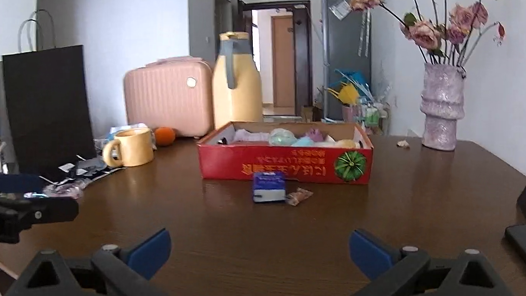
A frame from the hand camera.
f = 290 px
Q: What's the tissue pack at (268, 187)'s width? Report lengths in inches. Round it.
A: 2 in
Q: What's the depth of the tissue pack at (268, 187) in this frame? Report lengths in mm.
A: 453 mm
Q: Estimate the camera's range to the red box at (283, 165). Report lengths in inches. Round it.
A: 21 in
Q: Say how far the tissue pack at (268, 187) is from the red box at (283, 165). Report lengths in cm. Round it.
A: 8 cm
